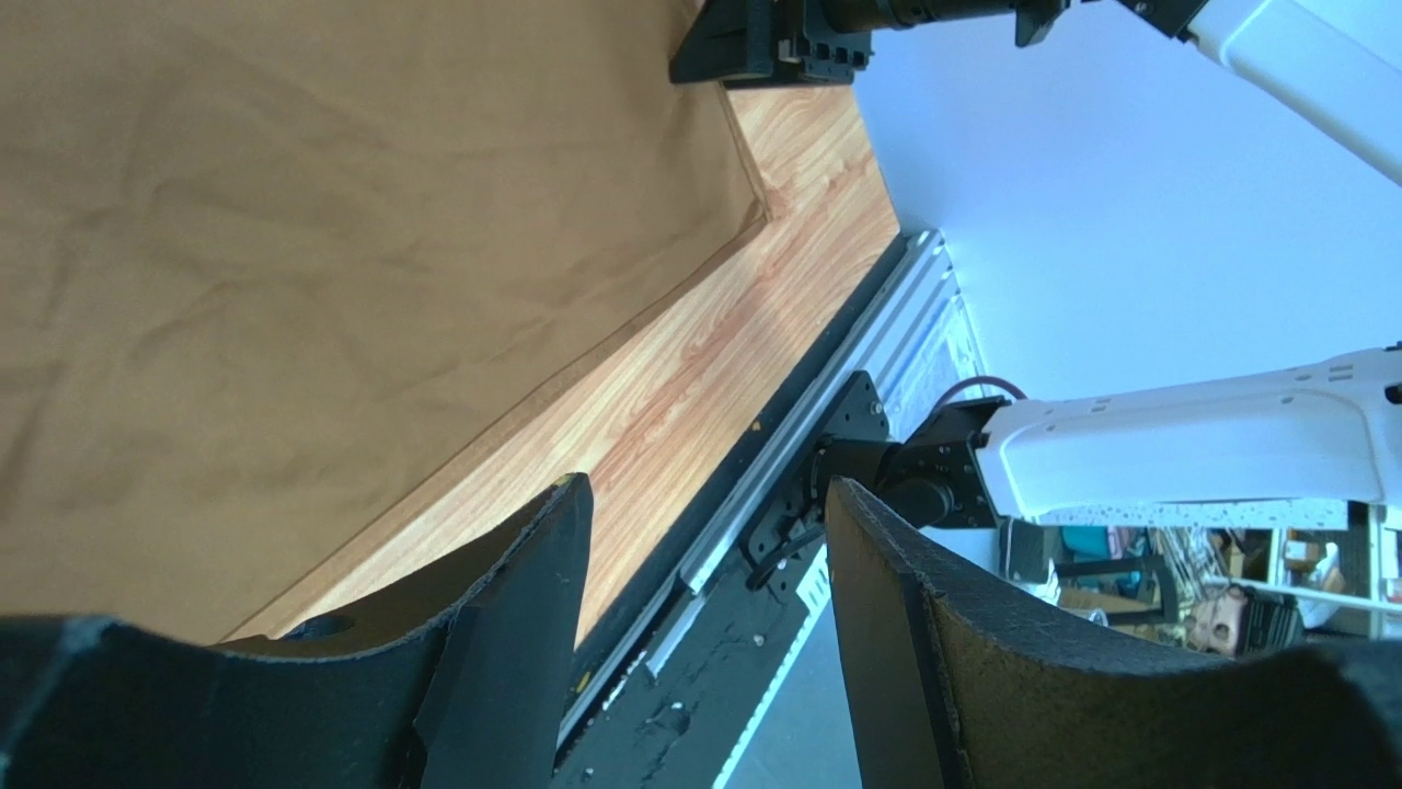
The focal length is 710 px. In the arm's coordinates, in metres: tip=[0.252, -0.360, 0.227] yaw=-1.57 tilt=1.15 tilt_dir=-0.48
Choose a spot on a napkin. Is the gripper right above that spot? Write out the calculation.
Napkin: pixel (298, 247)
Where the gripper would land: (337, 465)
Gap right in the image ≈ -0.020 m
Gap up in the image ≈ 0.089 m
Image right, in the arm's axes = (cos(yaw), sin(yaw)) = (cos(-1.57), sin(-1.57)) = (0.001, -1.000)
Image up, in the arm's axes = (-sin(yaw), cos(yaw)) = (1.000, 0.001)
Move = gap right · image right + gap up · image up = -0.020 · (0.001, -1.000) + 0.089 · (1.000, 0.001) = (0.089, 0.020) m
New position = tip + move = (0.252, -0.360) + (0.089, 0.020) = (0.341, -0.340) m
Distance to move = √(0.089² + 0.020²) = 0.091 m
Lined up (within 0.02 m)? 0.091 ≥ 0.02, so no
